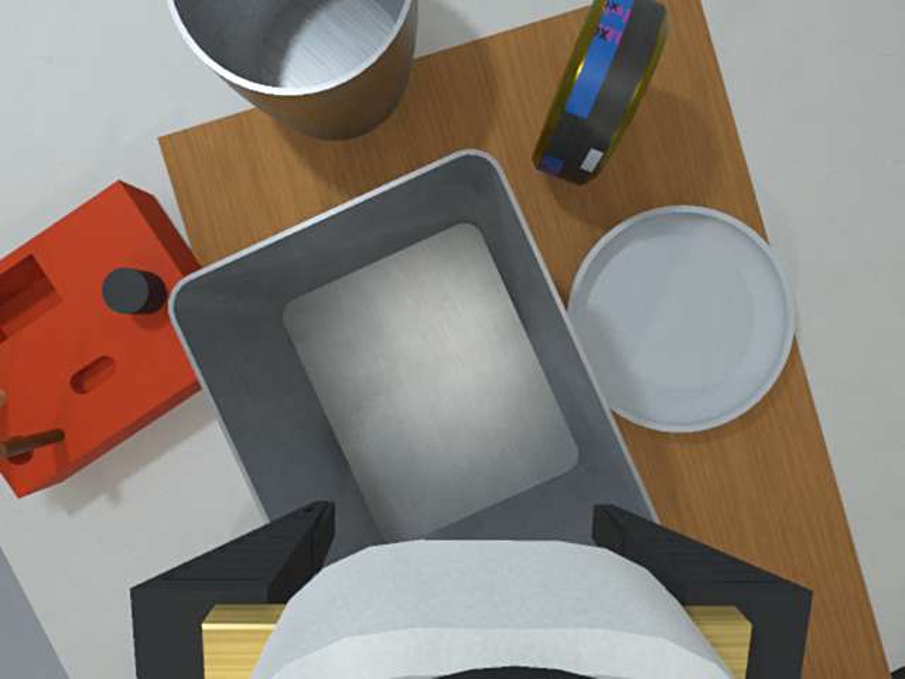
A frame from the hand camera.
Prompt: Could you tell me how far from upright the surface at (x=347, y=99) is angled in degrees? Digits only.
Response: 3

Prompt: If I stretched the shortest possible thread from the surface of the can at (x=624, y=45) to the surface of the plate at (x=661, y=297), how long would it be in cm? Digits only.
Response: 3.1

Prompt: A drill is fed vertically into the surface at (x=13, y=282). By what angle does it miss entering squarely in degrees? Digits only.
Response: 90

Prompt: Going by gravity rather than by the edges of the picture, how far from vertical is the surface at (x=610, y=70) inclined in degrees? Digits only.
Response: 72

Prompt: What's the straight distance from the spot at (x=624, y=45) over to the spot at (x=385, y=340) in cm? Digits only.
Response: 18.9

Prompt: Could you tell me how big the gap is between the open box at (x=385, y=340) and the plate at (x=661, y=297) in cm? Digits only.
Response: 1.5

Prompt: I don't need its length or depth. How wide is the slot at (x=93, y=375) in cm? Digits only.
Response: 1.3

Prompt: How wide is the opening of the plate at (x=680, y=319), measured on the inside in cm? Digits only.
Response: 12.6

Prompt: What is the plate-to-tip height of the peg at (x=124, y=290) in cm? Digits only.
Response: 1.5

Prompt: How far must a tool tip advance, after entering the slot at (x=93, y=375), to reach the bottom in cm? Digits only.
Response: 0.7

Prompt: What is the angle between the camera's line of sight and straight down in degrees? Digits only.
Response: 1

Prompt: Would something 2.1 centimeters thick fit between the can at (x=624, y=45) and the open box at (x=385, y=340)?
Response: Yes

